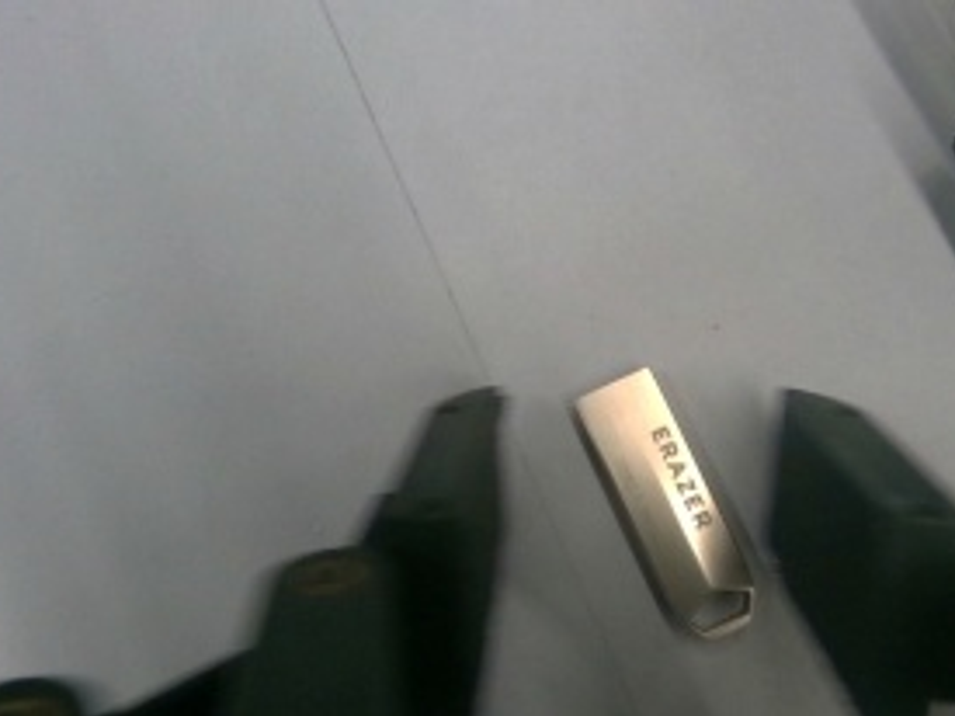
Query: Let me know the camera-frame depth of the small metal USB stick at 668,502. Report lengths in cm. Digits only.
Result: 10.7
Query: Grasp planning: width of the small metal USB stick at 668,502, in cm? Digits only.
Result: 1.3
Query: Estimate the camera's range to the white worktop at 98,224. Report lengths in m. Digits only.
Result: 0.116
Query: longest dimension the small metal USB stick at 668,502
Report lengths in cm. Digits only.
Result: 3.8
